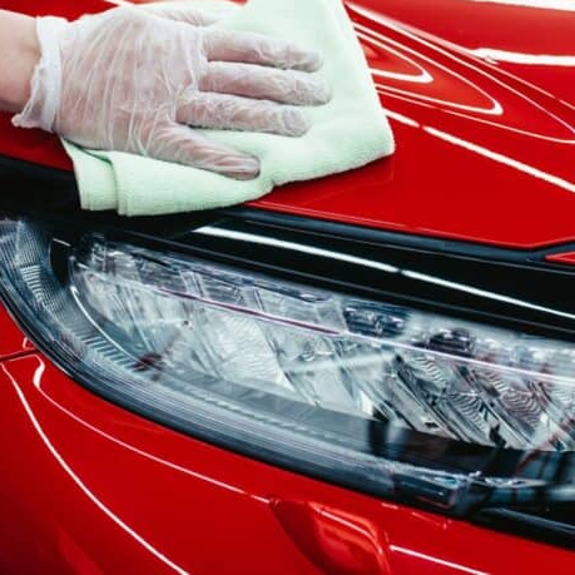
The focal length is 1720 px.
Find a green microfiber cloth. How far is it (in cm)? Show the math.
Position in the image: (278, 154)
Edge pixels: (119, 213), (358, 41)
Span in pixels = √((358 - 119)² + (213 - 41)²) = 294 px
Physical span ≈ 18.3 cm
Depth = focal length · physical span / span in pixels = 1720 · 18.3 / 294 = 107.1 cm
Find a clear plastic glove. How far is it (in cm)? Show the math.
Position in the image: (168, 87)
Edge pixels: (31, 79), (327, 97)
Span in pixels = √((327 - 31)² + (97 - 79)²) = 297 px
Physical span ≈ 19.3 cm
Depth = focal length · physical span / span in pixels = 1720 · 19.3 / 297 = 111.8 cm
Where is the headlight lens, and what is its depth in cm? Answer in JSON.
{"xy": [357, 377], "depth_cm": 102.6}
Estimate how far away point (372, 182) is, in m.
1.043
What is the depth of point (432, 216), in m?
1.012
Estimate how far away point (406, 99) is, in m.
1.085
